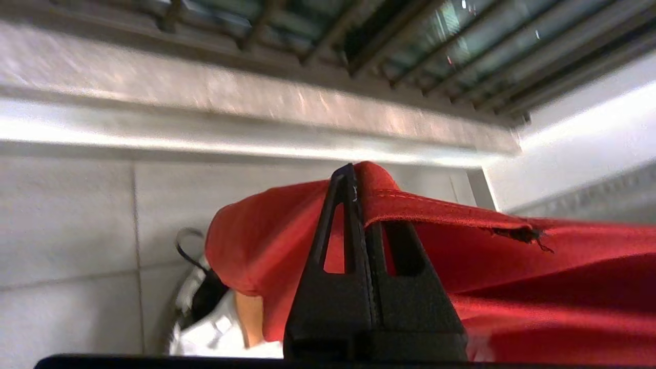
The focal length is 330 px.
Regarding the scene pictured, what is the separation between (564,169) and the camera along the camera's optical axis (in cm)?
136.2

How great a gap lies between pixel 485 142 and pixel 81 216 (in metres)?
1.254

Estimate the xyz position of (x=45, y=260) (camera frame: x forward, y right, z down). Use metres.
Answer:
(0.605, -0.514, 0.131)

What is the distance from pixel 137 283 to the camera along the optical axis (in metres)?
0.680

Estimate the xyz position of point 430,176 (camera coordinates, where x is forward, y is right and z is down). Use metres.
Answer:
(1.528, 0.472, -0.058)

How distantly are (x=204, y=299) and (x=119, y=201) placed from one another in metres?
0.388

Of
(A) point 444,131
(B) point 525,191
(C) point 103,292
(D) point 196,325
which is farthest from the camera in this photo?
(B) point 525,191

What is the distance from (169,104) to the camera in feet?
1.888

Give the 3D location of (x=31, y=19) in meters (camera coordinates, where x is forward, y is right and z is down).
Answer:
(0.457, -0.407, -0.233)

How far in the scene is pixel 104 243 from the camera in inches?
26.35

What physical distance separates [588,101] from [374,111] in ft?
3.086

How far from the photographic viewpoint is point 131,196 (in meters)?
0.730

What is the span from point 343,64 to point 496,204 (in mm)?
1197

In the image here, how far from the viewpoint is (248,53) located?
24.57 inches

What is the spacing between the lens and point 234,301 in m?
0.471

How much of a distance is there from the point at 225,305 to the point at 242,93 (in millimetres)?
404

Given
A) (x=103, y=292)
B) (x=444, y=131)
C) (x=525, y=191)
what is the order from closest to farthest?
(x=103, y=292) → (x=444, y=131) → (x=525, y=191)

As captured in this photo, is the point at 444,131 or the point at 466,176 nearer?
the point at 444,131

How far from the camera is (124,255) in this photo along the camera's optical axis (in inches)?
26.82

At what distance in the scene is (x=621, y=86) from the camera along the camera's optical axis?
116.6 cm

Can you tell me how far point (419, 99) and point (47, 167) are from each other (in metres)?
0.899

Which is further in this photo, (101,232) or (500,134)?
(500,134)

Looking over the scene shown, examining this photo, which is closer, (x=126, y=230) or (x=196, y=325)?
(x=196, y=325)
